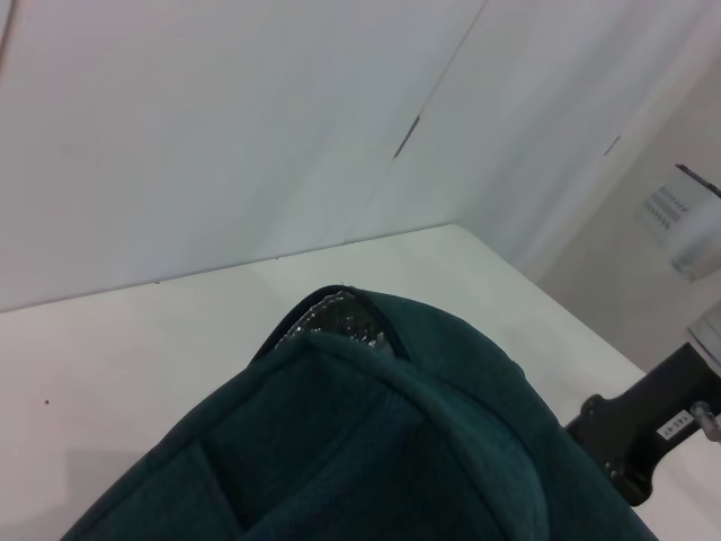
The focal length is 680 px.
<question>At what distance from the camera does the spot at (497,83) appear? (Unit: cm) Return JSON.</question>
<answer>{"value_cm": 66.2}</answer>
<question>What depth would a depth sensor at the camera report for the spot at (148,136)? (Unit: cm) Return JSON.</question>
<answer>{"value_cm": 38.2}</answer>
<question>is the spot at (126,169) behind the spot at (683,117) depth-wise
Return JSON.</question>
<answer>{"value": false}</answer>
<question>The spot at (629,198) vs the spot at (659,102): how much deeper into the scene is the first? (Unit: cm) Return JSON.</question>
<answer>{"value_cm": 27.5}</answer>
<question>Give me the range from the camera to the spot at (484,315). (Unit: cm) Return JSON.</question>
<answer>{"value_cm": 73.8}</answer>
